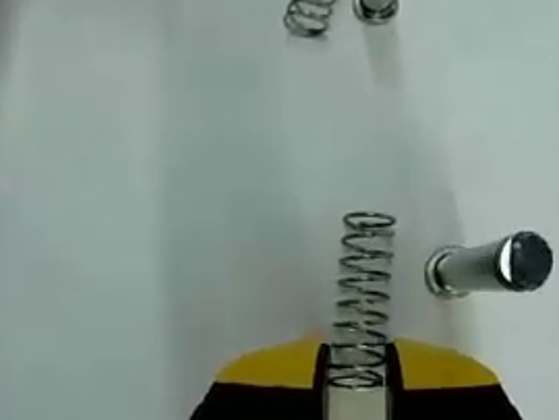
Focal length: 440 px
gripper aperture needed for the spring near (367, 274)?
1.6 cm
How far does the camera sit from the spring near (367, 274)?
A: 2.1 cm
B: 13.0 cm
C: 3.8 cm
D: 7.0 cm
B
